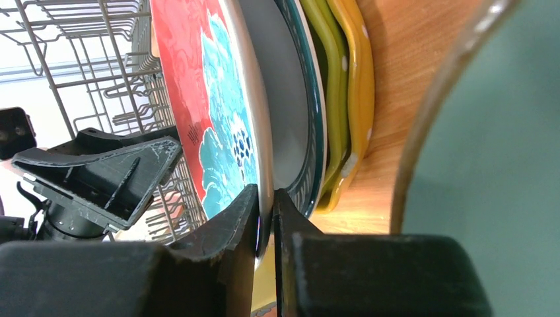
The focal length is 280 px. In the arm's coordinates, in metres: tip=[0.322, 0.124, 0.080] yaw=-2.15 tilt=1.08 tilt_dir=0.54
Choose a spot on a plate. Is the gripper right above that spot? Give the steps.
Plate: at (477, 188)
Where the gripper would land: (297, 180)
Gap right in the image ~ 0.068 m
Gap up in the image ~ 0.018 m (as if seen from straight overhead; perspective puts the point's pixel below the landing spot)
Image right, in the arm's axes = (cos(yaw), sin(yaw)) = (cos(-2.15), sin(-2.15)) = (-0.547, -0.837)
Image up, in the arm's axes = (-sin(yaw), cos(yaw)) = (0.837, -0.547)
Move = gap right * image right + gap up * image up = 0.068 * (-0.547, -0.837) + 0.018 * (0.837, -0.547) = (-0.022, -0.067) m
Target = tip + move = (0.322, 0.124) + (-0.022, -0.067) = (0.300, 0.057) m
Length of the move = sqrt((-0.022)**2 + (-0.067)**2) = 0.071 m
Lined up (within 0.02 m)? 0.071 >= 0.02, so no
